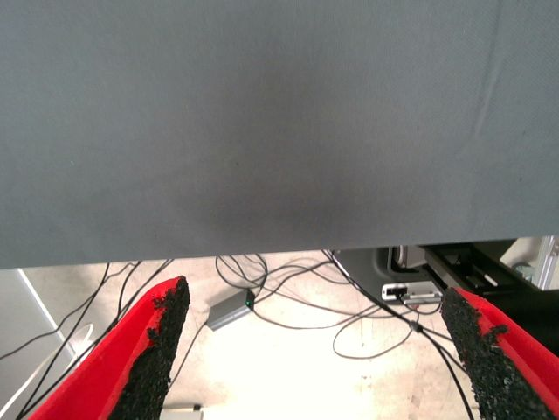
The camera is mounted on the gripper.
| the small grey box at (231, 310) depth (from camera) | 1.37 metres |
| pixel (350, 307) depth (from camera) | 1.43 metres |
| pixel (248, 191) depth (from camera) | 0.20 metres |
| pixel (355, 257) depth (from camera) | 0.91 metres |
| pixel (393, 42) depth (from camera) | 0.16 metres |
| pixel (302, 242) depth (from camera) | 0.22 metres |
